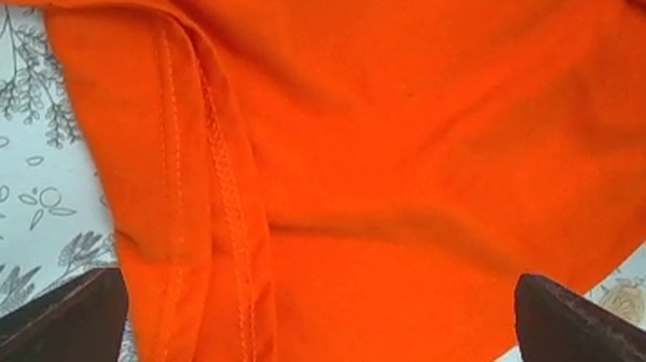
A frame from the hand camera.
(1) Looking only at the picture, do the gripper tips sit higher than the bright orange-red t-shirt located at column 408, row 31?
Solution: Nope.
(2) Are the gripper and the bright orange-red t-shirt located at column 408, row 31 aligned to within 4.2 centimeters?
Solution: nope
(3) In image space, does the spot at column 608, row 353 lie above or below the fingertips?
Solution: Below.
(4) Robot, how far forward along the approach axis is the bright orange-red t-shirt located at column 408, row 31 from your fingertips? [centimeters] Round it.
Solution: Approx. 18 centimeters.
